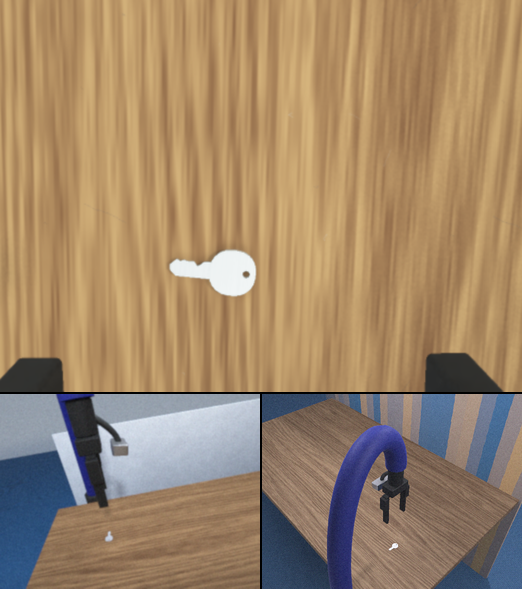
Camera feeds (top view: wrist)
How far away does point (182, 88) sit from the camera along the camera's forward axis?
259 mm

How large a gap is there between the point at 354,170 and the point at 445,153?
4.4 cm

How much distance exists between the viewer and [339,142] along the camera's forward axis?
0.263 m

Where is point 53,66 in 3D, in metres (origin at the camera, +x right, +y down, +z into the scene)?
(-0.099, -0.061, 0.258)

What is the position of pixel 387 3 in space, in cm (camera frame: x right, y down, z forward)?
(5.9, -9.0, 25.4)

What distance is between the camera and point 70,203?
0.267m

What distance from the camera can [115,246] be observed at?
0.887ft

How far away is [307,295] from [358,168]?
0.069 metres

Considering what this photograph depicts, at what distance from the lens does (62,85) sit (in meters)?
0.259

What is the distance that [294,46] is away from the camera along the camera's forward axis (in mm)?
257

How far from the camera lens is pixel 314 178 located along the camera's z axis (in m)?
0.266

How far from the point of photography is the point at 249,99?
260 millimetres

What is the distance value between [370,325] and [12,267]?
0.600 ft

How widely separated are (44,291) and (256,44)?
16.2 centimetres

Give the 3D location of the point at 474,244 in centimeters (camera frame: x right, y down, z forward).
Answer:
(10.6, 2.4, 27.1)

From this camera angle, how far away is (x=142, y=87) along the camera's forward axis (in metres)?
0.259
